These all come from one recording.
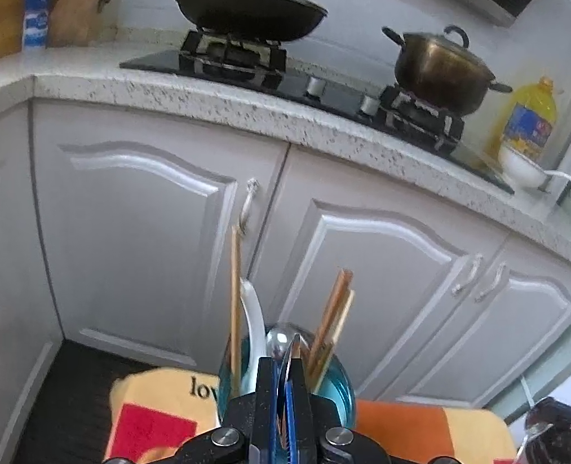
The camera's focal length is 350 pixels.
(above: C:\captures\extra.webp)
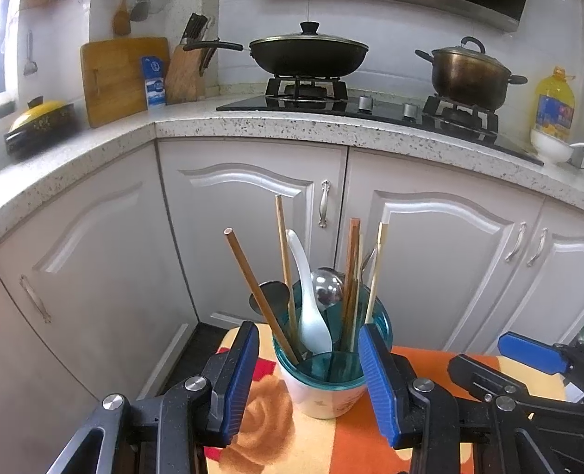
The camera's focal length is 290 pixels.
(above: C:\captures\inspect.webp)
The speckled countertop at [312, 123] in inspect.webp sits 0.488 meters from the camera.
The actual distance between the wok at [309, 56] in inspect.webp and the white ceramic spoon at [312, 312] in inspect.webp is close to 0.604 meters.
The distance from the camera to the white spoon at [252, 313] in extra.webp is 0.253 meters.
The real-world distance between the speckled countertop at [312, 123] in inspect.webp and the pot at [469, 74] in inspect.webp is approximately 0.454 meters.
